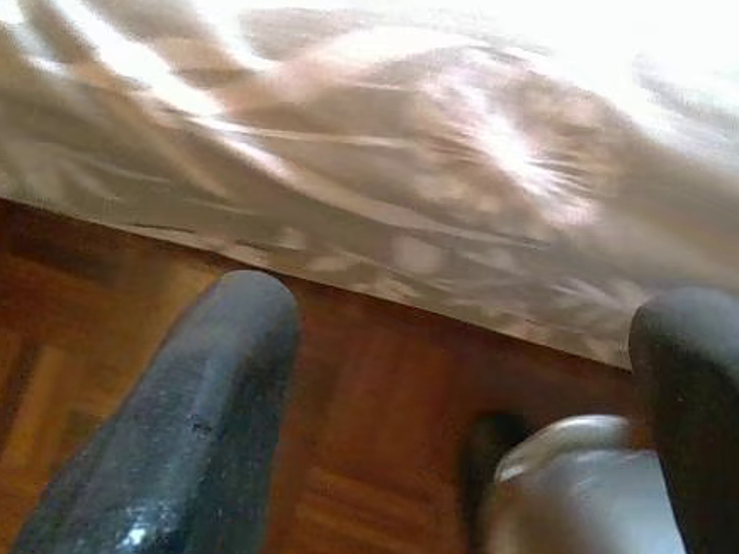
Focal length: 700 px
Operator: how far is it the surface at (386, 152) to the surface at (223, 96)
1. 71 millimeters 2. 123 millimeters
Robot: 1. 71 millimeters
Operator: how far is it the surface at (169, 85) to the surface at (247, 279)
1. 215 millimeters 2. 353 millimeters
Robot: 1. 215 millimeters
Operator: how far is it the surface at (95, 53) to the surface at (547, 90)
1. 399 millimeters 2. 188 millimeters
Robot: 2. 188 millimeters
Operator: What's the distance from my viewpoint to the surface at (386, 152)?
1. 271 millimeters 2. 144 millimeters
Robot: 1. 271 millimeters
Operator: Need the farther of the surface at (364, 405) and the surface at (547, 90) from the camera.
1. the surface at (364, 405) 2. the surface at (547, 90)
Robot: 1. the surface at (364, 405)
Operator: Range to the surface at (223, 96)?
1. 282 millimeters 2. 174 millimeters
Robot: 1. 282 millimeters
